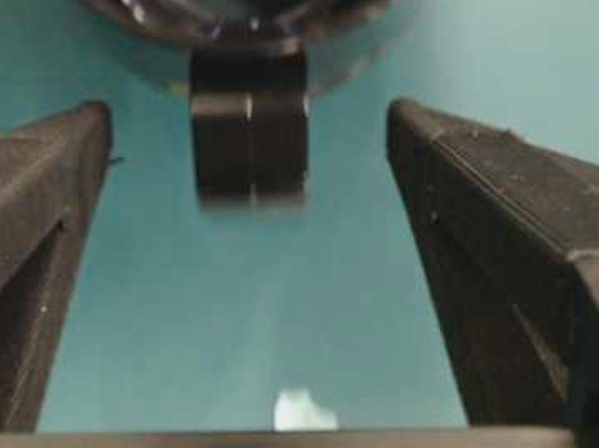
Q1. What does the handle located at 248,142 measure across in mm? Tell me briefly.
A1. The true width of the handle located at 248,142 is 16mm.

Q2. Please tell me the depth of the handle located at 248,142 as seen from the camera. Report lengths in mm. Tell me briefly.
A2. Looking through the camera, the handle located at 248,142 is about 146mm away.

